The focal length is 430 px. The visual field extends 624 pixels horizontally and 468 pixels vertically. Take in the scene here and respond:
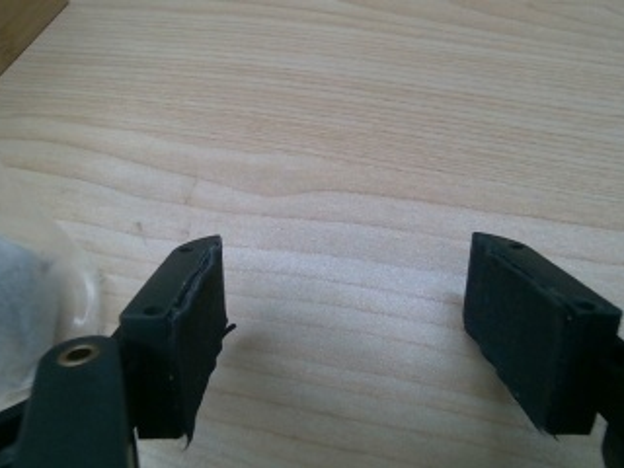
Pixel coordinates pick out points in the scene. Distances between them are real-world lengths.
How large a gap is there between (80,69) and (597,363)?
207mm

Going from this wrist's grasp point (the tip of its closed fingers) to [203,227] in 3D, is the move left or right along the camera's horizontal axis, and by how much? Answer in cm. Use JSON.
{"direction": "left", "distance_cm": 4.2}

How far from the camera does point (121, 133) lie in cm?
15.7

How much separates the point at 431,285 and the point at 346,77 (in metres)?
0.089

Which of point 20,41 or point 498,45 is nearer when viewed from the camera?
point 498,45

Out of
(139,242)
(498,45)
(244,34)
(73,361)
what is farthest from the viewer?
(244,34)

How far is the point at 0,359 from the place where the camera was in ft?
0.327

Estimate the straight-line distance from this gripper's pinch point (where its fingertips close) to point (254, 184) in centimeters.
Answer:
4.3

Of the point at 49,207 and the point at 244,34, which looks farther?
the point at 244,34

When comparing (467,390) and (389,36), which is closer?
(467,390)

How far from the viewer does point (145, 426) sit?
6.7 cm

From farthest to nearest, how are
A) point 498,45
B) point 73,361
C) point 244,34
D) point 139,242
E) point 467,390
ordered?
point 244,34 → point 498,45 → point 139,242 → point 467,390 → point 73,361

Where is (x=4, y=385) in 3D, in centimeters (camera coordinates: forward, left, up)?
(10.3, 7.6, -3.7)

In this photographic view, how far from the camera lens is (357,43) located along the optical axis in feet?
0.556

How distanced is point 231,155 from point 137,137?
0.039 meters

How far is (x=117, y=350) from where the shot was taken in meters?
0.063

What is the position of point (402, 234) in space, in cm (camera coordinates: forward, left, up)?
(12.2, -2.6, 0.0)

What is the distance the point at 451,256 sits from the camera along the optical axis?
4.60 inches

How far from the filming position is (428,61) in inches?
6.27

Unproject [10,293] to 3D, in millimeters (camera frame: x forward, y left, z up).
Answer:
(102, 74, -15)

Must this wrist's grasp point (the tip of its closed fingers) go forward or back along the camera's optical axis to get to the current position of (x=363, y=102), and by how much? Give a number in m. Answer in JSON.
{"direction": "forward", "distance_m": 0.039}

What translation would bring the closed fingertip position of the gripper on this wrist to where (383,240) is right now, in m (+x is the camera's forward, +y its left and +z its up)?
(0.009, -0.012, 0.005)

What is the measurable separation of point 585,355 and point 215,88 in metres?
0.148

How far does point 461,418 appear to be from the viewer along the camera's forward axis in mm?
96

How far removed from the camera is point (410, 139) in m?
0.140
